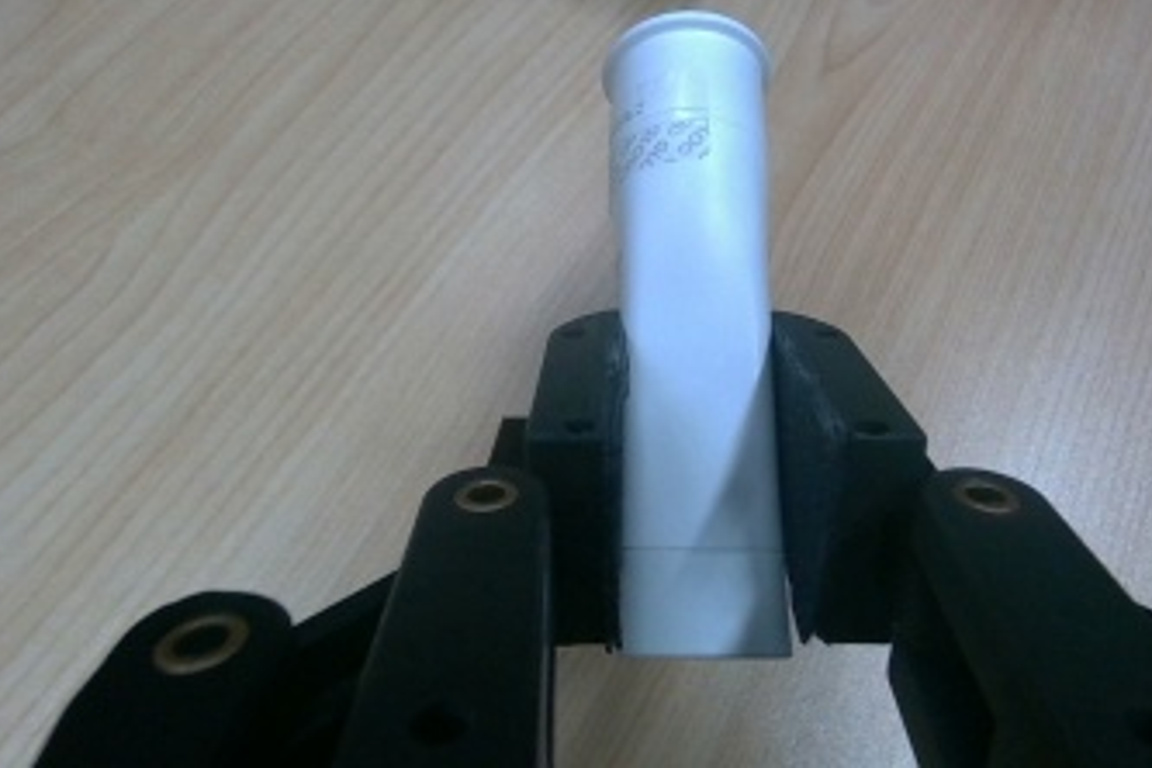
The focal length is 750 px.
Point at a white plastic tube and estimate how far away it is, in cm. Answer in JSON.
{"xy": [686, 309], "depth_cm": 9.6}
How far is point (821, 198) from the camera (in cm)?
18.1
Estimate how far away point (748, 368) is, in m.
0.095
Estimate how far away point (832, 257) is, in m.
0.174
